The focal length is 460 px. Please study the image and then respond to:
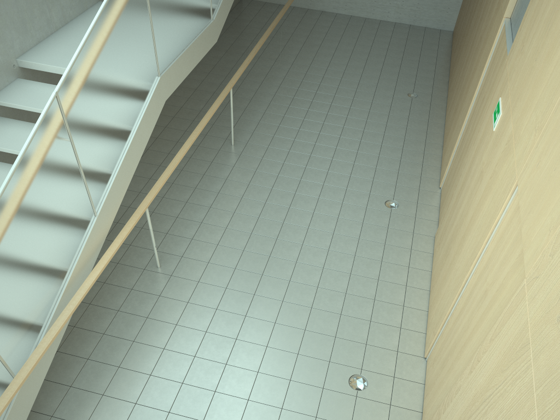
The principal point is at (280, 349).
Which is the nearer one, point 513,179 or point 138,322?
point 513,179

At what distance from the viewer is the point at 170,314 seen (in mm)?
4873

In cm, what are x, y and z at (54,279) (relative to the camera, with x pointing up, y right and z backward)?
(55, -177, -366)

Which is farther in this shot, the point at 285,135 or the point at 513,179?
the point at 285,135

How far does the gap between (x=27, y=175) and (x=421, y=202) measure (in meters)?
4.85

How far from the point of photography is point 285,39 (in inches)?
363

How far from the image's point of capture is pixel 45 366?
12.4 ft

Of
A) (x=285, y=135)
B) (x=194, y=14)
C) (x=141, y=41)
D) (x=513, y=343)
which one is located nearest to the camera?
(x=513, y=343)

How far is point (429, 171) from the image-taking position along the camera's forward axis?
6.71 meters

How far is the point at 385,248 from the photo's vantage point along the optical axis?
5.67 metres

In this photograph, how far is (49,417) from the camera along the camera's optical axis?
13.4ft

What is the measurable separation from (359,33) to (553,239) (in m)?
9.45

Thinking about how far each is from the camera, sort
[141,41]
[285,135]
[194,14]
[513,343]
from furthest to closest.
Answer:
1. [285,135]
2. [194,14]
3. [141,41]
4. [513,343]

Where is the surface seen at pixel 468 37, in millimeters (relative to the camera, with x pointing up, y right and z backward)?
(4842, 2927, -7219)

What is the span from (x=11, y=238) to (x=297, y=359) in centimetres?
262

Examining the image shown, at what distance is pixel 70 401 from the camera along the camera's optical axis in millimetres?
4204

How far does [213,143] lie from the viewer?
6.85 metres

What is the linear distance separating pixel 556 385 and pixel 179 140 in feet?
21.2

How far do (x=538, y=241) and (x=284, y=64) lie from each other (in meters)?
7.77

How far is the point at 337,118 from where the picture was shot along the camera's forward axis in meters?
7.46

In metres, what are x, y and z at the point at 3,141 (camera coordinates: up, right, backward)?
(1.95, -2.60, -4.36)

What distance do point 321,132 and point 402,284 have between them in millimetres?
3305

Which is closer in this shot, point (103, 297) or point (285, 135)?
point (103, 297)
